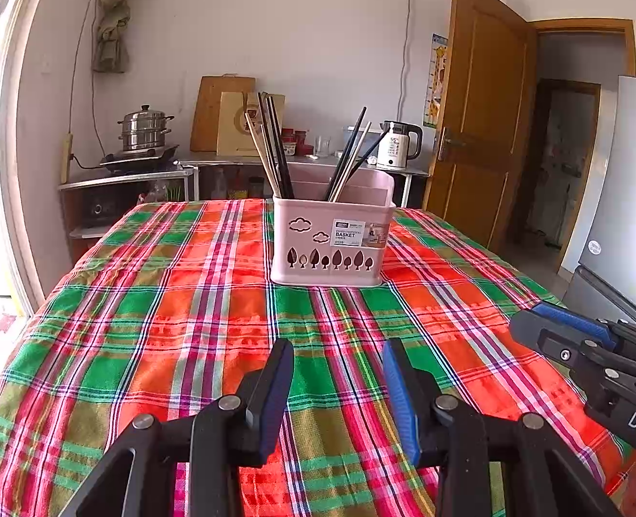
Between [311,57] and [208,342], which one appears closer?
[208,342]

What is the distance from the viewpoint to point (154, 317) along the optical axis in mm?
281

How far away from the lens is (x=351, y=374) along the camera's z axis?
244mm

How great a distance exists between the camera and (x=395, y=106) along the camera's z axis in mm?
1630

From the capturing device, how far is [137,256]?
0.395 meters

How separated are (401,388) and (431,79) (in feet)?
6.728

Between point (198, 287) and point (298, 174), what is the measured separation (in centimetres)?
20.3

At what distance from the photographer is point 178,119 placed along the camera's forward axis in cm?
141.6

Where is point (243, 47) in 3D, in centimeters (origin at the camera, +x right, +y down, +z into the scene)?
(-44.2, -118.7, 132.2)

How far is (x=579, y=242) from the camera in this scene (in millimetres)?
1975

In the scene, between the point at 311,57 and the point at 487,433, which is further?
the point at 311,57

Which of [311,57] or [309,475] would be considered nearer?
[309,475]

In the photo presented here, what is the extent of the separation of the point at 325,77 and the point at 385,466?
1.780 metres

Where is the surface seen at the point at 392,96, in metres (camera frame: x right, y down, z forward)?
(0.441, -1.009, 1.598)

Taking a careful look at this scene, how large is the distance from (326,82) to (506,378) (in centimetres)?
171.0

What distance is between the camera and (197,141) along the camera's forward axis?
4.765 ft

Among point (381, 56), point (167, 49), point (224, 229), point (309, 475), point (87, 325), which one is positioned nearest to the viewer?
point (309, 475)

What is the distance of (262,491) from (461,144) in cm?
164.8

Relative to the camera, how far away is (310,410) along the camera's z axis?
206 mm

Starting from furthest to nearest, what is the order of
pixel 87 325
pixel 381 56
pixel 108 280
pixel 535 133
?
pixel 535 133 > pixel 381 56 > pixel 108 280 > pixel 87 325

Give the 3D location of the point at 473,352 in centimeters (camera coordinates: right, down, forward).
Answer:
(16.4, 10.0, 27.2)

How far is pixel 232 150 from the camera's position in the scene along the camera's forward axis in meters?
1.323
